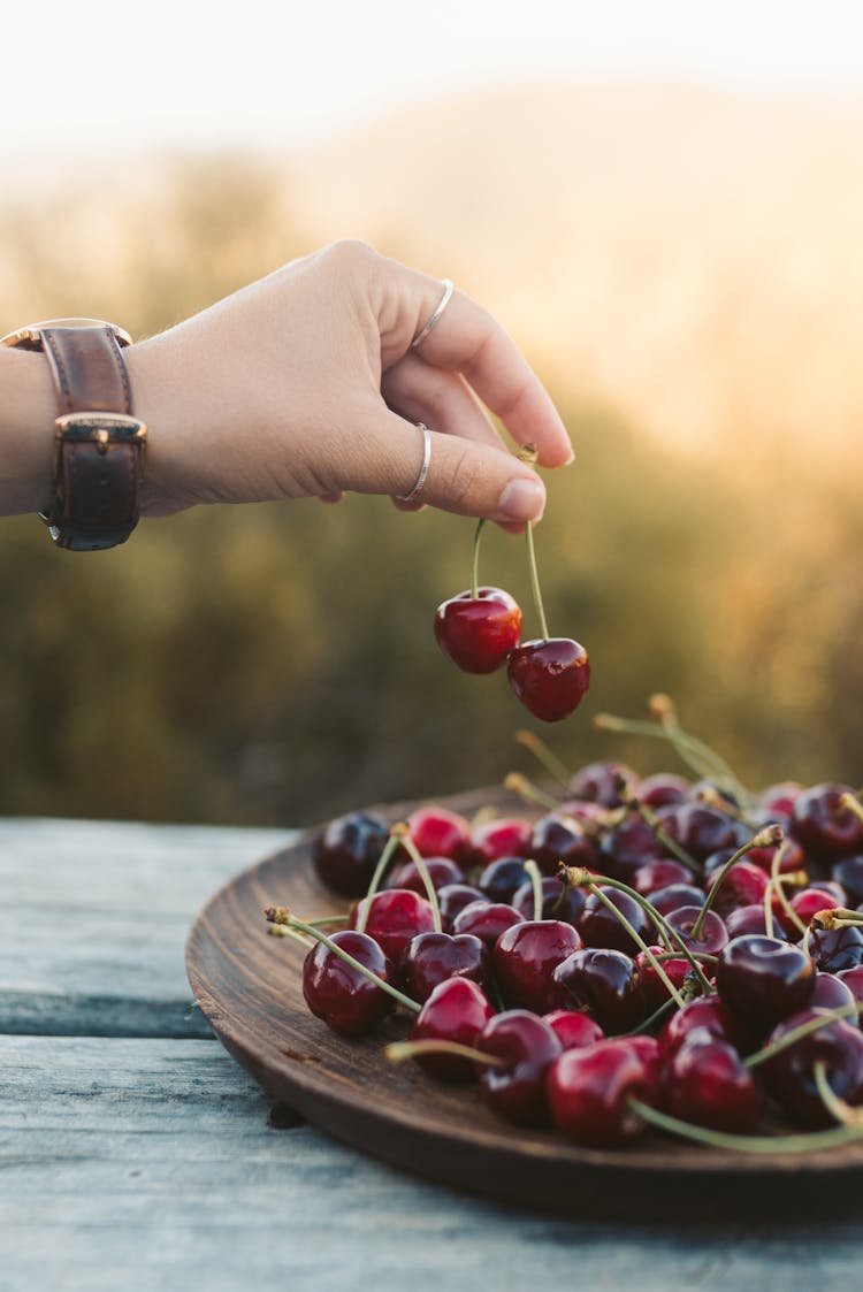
1. Width of the red cherry at (597, 1093) please. I need it in millimetres. Roughly is fine. Spell it out.
Twenty-four millimetres.
2. What's the overall length of the dark red cherry at (518, 1064)? I need it in millimetres. Roughly is fine. Spell it out.
Twenty-seven millimetres.
3. camera to the dark red cherry at (518, 1064) distance pls
I need it in millimetres. Roughly is fine. Spell it out.
Four hundred twenty-three millimetres.
